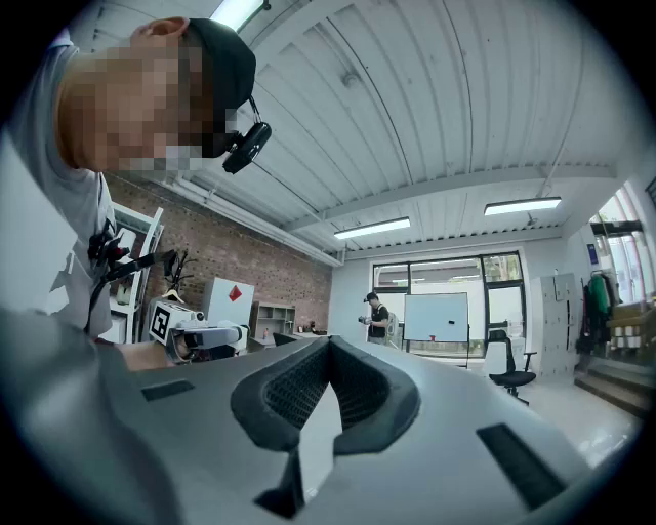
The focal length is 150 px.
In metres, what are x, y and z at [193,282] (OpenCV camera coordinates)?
(-1.868, 0.283, 1.726)

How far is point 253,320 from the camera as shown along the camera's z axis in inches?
92.51

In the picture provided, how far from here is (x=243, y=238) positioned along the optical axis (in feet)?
7.986

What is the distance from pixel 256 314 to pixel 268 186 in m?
2.016

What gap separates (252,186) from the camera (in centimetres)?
202.8

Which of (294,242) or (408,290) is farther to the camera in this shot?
(408,290)

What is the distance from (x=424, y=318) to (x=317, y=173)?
3.025m

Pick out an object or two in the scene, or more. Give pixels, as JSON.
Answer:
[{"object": "distant person", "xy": [376, 318]}]

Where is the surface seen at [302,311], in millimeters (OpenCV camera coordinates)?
(-590, 1120, 3405)

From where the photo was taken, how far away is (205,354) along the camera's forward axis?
0.734ft

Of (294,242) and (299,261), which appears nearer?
(294,242)

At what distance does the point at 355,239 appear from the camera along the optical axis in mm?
3520

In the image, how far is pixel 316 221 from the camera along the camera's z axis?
255.5cm

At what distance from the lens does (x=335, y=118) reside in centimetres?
109.8

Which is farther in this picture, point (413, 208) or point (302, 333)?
point (302, 333)

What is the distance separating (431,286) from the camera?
10.535 ft

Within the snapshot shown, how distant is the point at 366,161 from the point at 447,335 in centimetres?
309.2

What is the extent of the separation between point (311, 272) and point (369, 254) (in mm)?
1546
